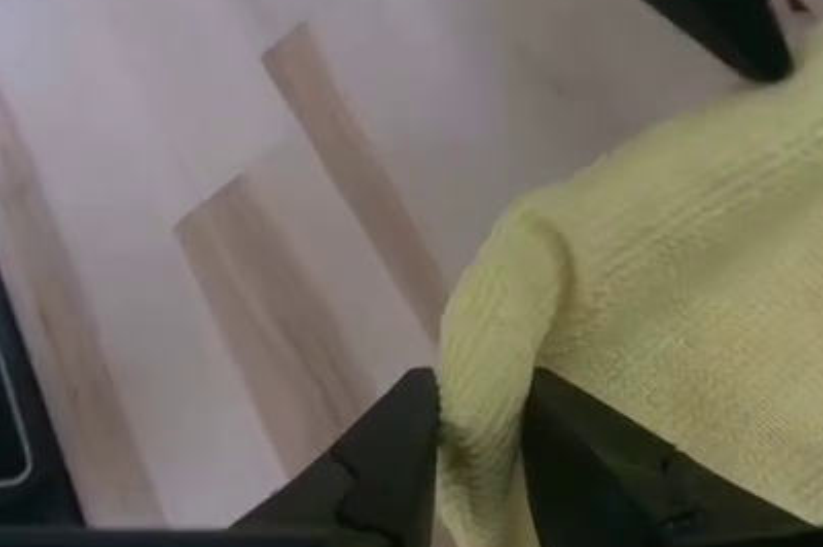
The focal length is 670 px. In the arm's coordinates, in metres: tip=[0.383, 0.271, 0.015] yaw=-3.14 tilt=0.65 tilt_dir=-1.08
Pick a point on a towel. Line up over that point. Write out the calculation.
Towel: at (482, 387)
Going straight down, the gripper lands at: (476, 389)
Gap right in the image ~ 0.004 m
Gap up in the image ~ -0.001 m
Image right, in the arm's axes = (cos(yaw), sin(yaw)) = (cos(-3.14), sin(-3.14)) = (-1.000, -0.002)
Image up, in the arm's axes = (-sin(yaw), cos(yaw)) = (0.002, -1.000)
Move = gap right * image right + gap up * image up = 0.004 * (-1.000, -0.002) + (-0.001) * (0.002, -1.000) = (-0.004, 0.001) m
Goal = tip + move = (0.383, 0.271) + (-0.004, 0.001) = (0.379, 0.272) m
Distance to move = sqrt((-0.004)**2 + 0.001**2) = 0.004 m
Lined up before moving (within 0.02 m)? 0.004 < 0.02, so yes
